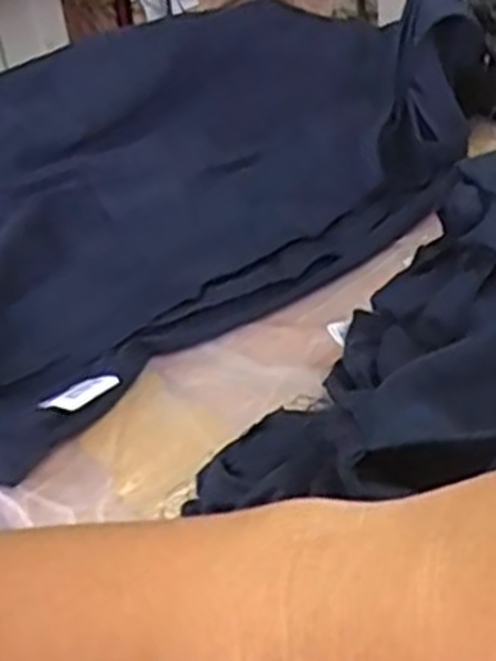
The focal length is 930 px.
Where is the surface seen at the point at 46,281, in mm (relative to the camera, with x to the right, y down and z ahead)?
(-129, -33, 627)

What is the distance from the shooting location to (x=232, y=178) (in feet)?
2.267

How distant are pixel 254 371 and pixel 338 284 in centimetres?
9.3

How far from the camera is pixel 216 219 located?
2.147ft

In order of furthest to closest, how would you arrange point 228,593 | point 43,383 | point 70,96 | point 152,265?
point 70,96, point 152,265, point 43,383, point 228,593

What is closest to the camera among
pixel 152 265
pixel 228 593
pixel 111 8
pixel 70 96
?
pixel 228 593

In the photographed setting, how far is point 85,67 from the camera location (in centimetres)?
84.7

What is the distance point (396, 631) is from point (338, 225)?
1.693 ft

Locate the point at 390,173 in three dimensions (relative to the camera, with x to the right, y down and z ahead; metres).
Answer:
(0.104, -0.115, 0.668)

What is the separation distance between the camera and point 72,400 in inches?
21.11

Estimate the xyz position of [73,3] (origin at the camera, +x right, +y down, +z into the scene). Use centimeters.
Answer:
(-24.2, -46.0, 131.6)

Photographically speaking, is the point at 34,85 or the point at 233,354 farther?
the point at 34,85

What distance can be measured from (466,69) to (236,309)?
26.8 cm

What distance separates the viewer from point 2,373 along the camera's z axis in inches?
21.76

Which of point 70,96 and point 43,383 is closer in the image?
point 43,383

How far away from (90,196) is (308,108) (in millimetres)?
187

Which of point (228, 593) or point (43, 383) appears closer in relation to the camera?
point (228, 593)

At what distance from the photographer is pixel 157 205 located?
69.2 cm

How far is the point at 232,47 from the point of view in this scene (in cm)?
85.3

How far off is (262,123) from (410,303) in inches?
12.20

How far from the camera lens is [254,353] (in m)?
0.576

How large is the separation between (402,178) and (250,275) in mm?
138

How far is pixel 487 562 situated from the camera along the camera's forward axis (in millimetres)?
150
